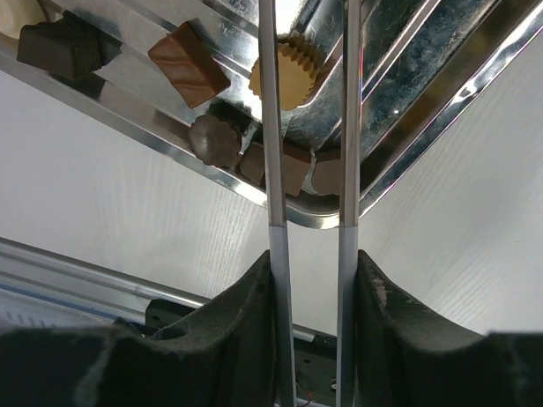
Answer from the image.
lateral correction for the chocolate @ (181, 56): Left.
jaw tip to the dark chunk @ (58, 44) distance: 15.1 cm.
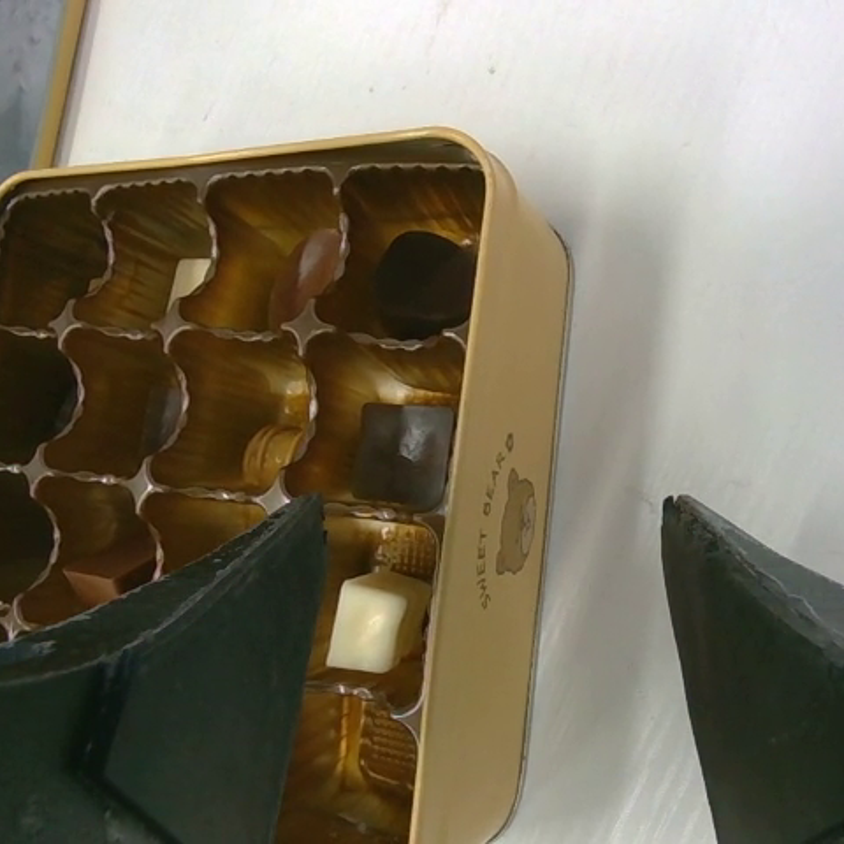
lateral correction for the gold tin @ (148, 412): Left.
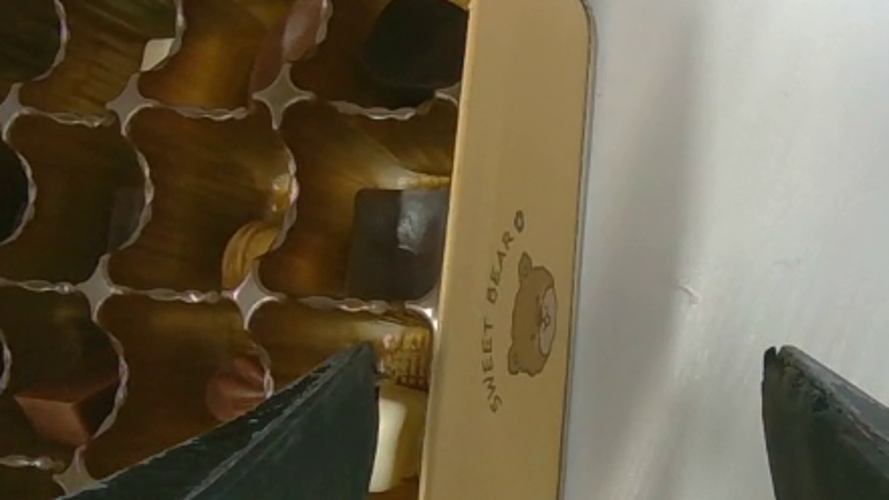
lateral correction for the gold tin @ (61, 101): Left.
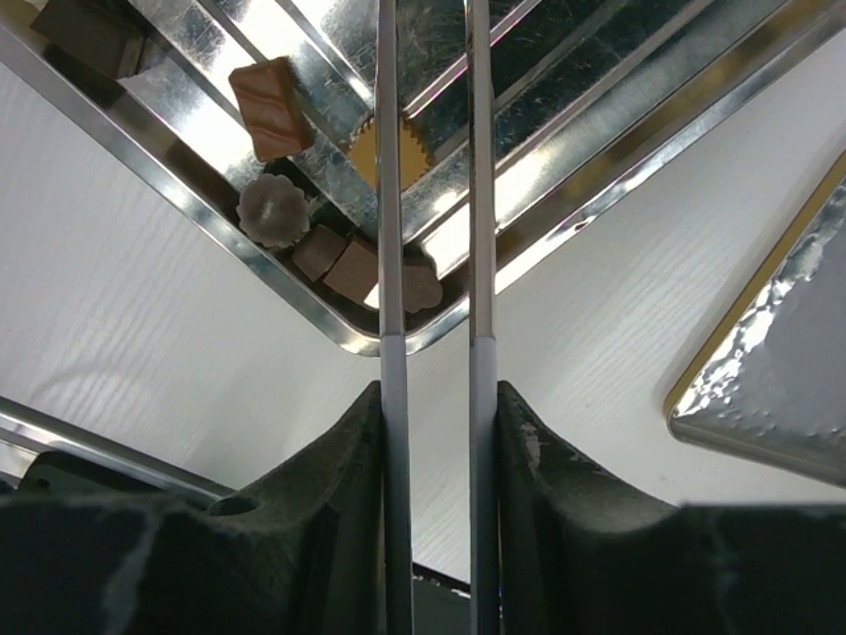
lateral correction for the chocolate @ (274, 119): Left.
